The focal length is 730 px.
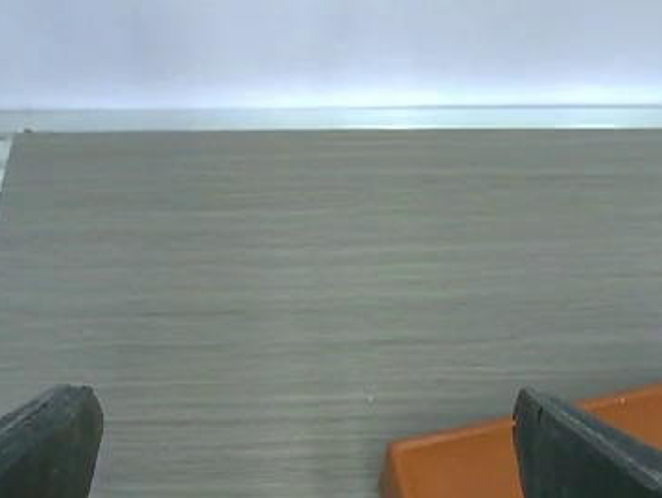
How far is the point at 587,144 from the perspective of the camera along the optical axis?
582 millimetres

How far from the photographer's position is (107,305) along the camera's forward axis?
0.507 metres

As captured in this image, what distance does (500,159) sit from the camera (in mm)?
575

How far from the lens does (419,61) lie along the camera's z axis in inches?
22.75

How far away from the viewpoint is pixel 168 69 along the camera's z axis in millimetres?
583

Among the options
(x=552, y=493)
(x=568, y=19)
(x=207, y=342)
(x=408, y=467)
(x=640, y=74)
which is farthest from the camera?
(x=640, y=74)

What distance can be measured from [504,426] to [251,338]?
0.635 ft

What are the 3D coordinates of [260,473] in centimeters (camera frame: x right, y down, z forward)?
(-4.4, 14.1, 44.5)

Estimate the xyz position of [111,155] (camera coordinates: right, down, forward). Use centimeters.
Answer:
(-17.4, -7.3, 58.0)

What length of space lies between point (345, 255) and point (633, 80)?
0.911 ft

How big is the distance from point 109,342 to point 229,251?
0.107 meters

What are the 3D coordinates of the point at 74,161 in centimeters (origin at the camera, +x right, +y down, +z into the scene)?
(-20.3, -6.9, 57.6)

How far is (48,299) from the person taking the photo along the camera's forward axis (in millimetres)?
510

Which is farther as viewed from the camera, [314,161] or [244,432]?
[314,161]

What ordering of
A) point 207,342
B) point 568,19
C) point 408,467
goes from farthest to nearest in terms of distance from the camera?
1. point 568,19
2. point 207,342
3. point 408,467

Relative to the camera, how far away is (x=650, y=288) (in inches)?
20.22

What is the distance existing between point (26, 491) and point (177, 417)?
36.6cm

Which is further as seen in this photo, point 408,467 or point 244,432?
point 244,432

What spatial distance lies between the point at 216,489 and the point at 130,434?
2.70 inches

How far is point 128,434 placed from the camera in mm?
458

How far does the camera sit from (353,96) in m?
0.607

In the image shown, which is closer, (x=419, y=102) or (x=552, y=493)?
(x=552, y=493)

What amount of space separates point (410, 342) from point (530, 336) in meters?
0.082
